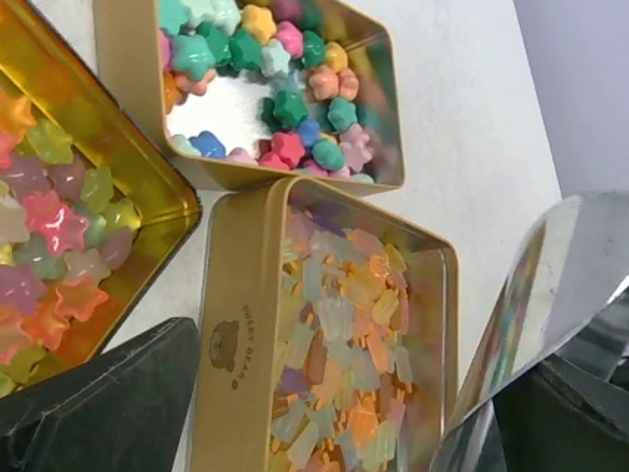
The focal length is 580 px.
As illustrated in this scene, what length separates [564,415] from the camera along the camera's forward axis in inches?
3.45

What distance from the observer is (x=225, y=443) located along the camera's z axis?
0.281 meters

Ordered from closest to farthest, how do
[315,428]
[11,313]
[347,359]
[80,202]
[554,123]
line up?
1. [11,313]
2. [80,202]
3. [315,428]
4. [347,359]
5. [554,123]

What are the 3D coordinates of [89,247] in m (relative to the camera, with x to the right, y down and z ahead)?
(-0.099, 0.005, 0.263)

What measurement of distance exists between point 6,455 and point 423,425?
371 mm

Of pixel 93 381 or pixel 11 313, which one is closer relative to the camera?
pixel 93 381

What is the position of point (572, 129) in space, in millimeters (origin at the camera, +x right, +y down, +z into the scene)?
(357, -149, 787)

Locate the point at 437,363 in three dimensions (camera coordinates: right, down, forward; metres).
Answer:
(0.090, 0.093, 0.413)

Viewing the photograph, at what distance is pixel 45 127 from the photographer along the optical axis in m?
0.257

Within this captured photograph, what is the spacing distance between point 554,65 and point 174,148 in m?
0.665

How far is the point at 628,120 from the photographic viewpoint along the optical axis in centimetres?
74.1

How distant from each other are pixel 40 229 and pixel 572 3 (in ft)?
2.359

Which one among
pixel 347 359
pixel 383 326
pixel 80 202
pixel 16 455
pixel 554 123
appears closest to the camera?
pixel 16 455

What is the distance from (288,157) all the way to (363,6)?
0.188 meters

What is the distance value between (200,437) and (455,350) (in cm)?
19.6

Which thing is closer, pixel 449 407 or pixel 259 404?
pixel 259 404

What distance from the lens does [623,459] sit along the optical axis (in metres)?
0.067

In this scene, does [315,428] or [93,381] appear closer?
[93,381]

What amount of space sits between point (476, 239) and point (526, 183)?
16.7cm

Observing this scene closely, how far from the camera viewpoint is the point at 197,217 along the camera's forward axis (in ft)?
0.843

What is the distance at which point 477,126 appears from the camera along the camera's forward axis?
0.609 m

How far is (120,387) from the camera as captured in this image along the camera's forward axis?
0.345 ft

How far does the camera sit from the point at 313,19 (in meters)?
0.388
